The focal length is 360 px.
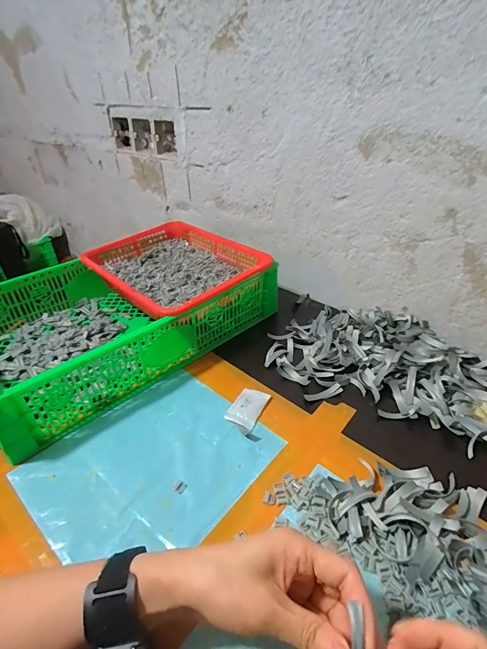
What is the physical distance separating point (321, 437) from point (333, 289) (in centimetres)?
32.5

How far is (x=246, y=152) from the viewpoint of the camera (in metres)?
0.672

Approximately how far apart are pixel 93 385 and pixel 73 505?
0.505ft

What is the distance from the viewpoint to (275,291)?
25.71 inches

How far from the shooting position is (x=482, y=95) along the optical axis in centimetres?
41.3

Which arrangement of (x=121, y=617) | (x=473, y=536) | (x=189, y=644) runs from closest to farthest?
(x=121, y=617) → (x=189, y=644) → (x=473, y=536)

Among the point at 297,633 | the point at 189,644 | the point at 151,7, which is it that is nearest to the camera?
the point at 297,633

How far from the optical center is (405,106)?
0.468 m

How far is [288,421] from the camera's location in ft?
1.512

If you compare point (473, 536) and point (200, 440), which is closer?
point (473, 536)

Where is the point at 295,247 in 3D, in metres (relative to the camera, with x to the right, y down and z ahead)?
(0.100, -0.149, 0.692)

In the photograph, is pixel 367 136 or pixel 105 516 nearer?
pixel 105 516

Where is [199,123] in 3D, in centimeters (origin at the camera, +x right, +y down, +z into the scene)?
(-8.7, -39.8, 70.6)

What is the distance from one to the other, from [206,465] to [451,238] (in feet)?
1.471

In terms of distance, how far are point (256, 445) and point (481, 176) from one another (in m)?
0.438

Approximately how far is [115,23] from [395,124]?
641 mm

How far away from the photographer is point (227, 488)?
38.5cm

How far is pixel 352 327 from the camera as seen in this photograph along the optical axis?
59.4 centimetres

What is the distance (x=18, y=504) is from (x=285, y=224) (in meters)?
0.584

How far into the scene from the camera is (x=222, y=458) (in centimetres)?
41.8

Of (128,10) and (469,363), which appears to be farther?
(128,10)

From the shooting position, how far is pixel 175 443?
43.3 centimetres

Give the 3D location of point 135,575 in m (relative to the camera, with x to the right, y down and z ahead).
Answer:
(-0.076, 0.178, 0.253)
